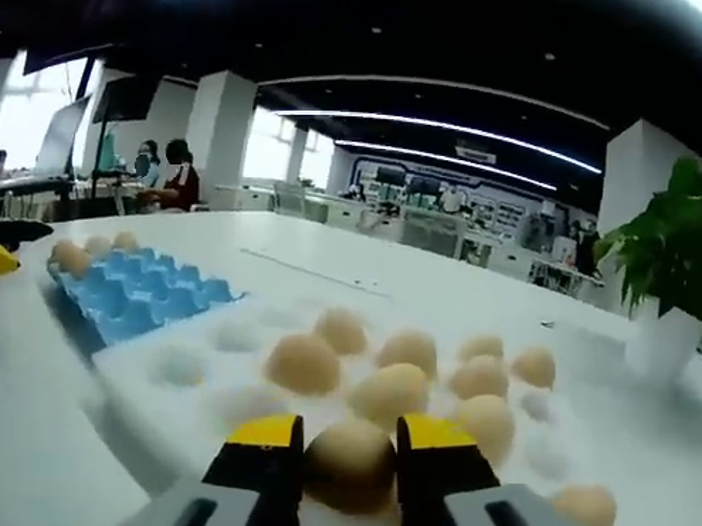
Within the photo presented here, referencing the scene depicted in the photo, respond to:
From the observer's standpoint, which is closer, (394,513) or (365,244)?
(394,513)

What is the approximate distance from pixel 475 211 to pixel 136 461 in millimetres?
6210

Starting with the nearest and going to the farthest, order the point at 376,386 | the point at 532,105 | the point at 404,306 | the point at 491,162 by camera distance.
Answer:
1. the point at 376,386
2. the point at 404,306
3. the point at 532,105
4. the point at 491,162

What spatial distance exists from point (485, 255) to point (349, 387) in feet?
8.601

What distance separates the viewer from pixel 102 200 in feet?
5.356

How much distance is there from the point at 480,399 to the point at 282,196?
10.685 feet

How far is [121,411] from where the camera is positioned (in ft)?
0.349

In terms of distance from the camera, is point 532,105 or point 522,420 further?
point 532,105

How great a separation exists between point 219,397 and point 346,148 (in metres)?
6.505

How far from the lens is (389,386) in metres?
0.140

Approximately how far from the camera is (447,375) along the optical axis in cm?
18.7

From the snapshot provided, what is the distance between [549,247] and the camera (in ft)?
9.827

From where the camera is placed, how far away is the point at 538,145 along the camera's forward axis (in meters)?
4.008

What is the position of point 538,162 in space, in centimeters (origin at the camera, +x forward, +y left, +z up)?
(490.7, -373.6, 207.3)

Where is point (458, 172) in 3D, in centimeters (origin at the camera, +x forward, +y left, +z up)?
(561.1, -217.9, 186.4)

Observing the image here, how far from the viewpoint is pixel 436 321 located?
1.261 ft

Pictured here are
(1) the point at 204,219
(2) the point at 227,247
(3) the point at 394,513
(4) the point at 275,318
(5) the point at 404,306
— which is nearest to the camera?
(3) the point at 394,513

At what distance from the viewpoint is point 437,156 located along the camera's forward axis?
5.581m

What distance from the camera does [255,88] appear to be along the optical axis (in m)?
4.151

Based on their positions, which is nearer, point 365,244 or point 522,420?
point 522,420

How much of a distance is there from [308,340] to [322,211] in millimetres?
2939

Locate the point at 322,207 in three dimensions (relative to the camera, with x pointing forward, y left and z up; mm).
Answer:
(3030, 290, 569)

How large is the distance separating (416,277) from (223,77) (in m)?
4.546
